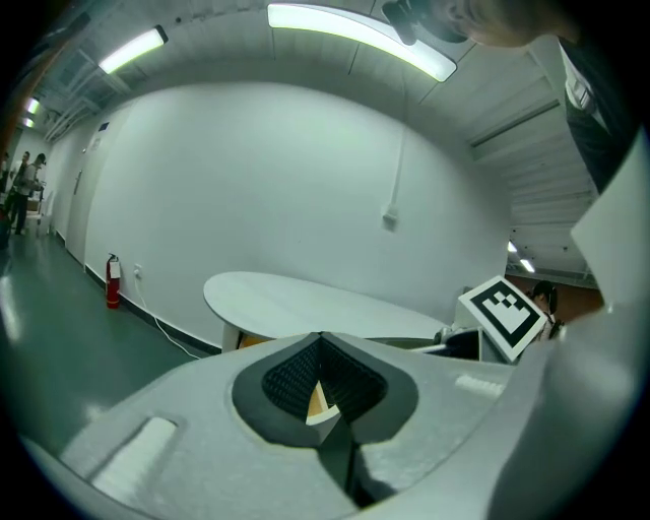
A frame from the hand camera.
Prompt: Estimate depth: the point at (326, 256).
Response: Approximately 93.2cm.

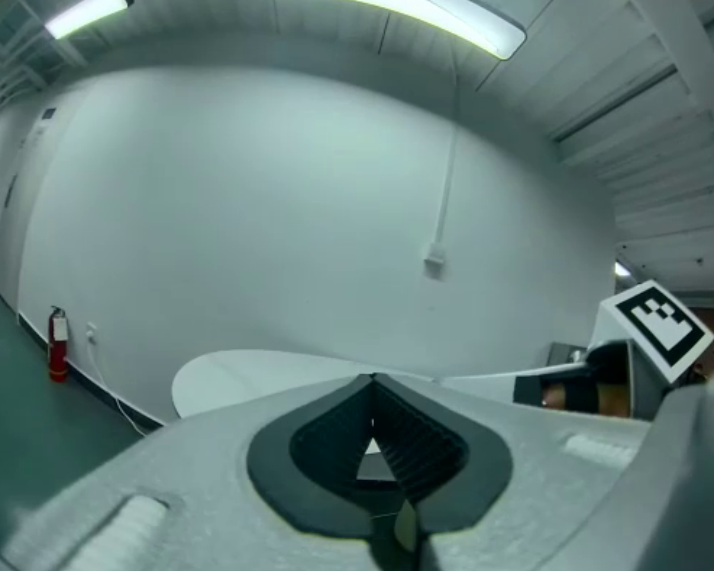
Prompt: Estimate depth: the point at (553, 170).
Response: Approximately 113.2cm.

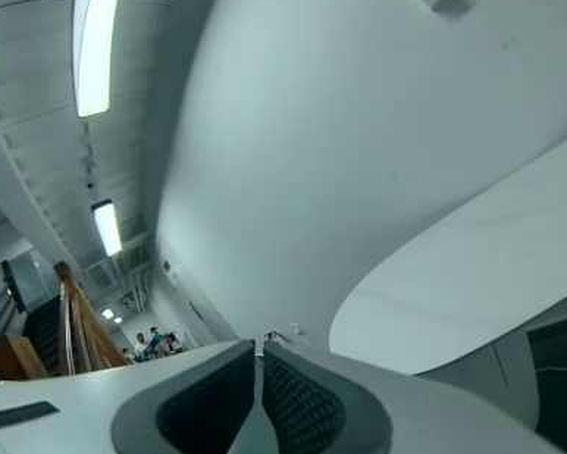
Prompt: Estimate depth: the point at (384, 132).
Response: Approximately 72.9cm.

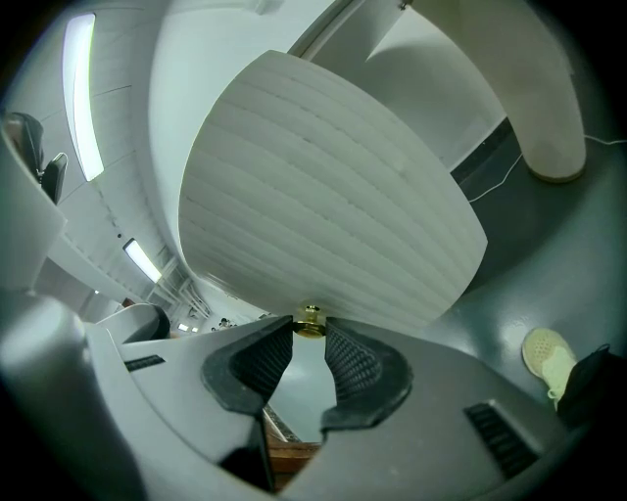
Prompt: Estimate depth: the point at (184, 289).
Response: Approximately 302.2cm.

